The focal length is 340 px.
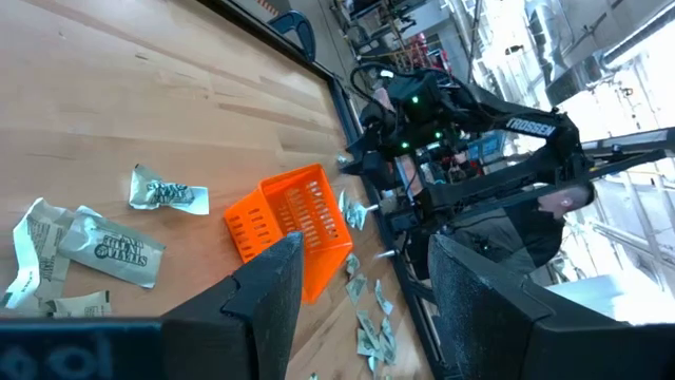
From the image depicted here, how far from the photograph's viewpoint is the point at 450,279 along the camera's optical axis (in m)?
0.093

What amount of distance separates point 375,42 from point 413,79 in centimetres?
367.8

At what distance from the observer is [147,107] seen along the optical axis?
0.273 m

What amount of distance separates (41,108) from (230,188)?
15.9 centimetres

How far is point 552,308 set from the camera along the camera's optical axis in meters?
0.063

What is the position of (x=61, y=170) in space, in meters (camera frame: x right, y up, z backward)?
(-0.163, 0.014, -0.198)

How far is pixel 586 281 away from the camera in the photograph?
10.012 feet

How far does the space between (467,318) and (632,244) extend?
4.172 m

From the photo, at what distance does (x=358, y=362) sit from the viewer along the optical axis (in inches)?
17.82

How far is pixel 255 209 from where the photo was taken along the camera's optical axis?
0.945 feet

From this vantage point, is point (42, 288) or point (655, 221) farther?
point (655, 221)

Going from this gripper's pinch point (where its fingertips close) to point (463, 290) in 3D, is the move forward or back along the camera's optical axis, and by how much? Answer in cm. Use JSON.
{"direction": "back", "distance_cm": 2.4}

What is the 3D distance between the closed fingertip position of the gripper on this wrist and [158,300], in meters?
0.183

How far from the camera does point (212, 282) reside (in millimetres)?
274

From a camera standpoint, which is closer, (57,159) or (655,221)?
(57,159)

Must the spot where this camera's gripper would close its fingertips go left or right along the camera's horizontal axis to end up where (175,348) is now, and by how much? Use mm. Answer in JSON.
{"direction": "left", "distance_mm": 29}

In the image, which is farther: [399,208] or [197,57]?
[399,208]

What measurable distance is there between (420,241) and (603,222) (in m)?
3.747

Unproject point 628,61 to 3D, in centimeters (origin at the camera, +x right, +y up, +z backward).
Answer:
(245.8, 112.4, -288.2)

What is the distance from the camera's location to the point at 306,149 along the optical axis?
54.0cm

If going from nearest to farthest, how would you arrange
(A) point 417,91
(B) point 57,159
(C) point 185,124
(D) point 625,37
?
(B) point 57,159
(C) point 185,124
(A) point 417,91
(D) point 625,37

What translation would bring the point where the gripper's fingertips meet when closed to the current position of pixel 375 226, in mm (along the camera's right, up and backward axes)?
(69, -52, -639)

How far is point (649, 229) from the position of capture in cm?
303.2

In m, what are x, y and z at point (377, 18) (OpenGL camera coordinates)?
(0.406, 1.906, -3.700)

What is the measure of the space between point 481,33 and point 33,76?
4.231 metres

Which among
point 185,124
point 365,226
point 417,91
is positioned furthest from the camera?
point 365,226

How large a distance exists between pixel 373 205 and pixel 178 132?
525 mm
